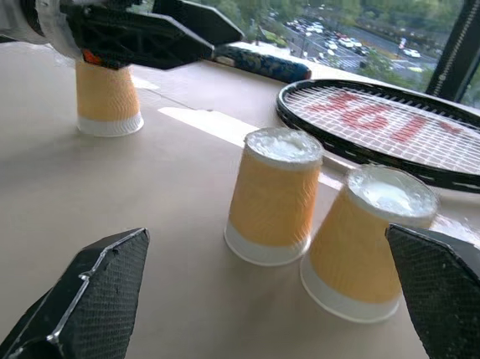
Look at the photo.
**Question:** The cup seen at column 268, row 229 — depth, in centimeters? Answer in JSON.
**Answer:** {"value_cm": 23.1}

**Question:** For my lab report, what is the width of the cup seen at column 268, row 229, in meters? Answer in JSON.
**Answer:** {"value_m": 0.056}

